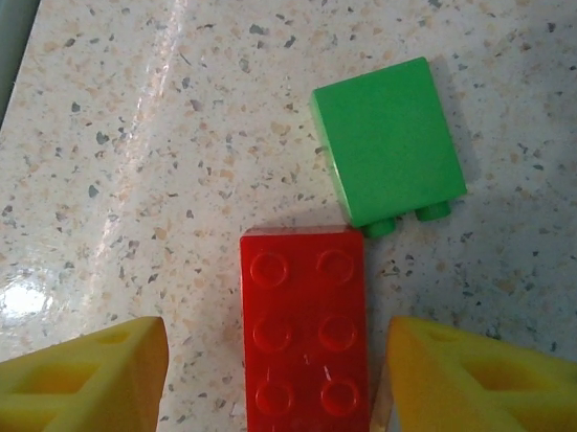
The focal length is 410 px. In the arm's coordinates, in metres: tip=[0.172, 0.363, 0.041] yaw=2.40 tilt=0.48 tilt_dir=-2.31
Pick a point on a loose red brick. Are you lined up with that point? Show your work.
Loose red brick: at (304, 328)
Going straight down, the gripper lands at: (275, 321)
Offset right in the picture: about 0.008 m
Offset up in the picture: about -0.002 m
Picture right, in the arm's axes = (cos(yaw), sin(yaw)) = (cos(2.40), sin(2.40)) = (-0.737, 0.675)
Picture up, in the arm's axes = (-sin(yaw), cos(yaw)) = (-0.675, -0.737)
Move = offset right * picture right + offset up * picture up = 0.008 * (-0.737, 0.675) + (-0.002) * (-0.675, -0.737) = (-0.005, 0.007) m
New position = tip + move = (0.172, 0.363) + (-0.005, 0.007) = (0.167, 0.370) m
Distance to move = sqrt((-0.005)^2 + 0.007^2) = 0.009 m
Lined up (within 0.02 m)? 0.009 < 0.02, so yes
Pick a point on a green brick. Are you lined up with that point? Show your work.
Green brick: at (386, 145)
Going straight down, the gripper lands at: (275, 321)
Offset right in the picture: about 0.031 m
Offset up in the picture: about 0.045 m
Picture right, in the arm's axes = (cos(yaw), sin(yaw)) = (cos(2.40), sin(2.40)) = (-0.737, 0.675)
Picture up, in the arm's axes = (-sin(yaw), cos(yaw)) = (-0.675, -0.737)
Move = offset right * picture right + offset up * picture up = 0.031 * (-0.737, 0.675) + 0.045 * (-0.675, -0.737) = (-0.053, -0.012) m
New position = tip + move = (0.172, 0.363) + (-0.053, -0.012) = (0.119, 0.351) m
Distance to move = sqrt((-0.053)^2 + (-0.012)^2) = 0.054 m
Lined up (within 0.02 m)? 0.054 >= 0.02, so no
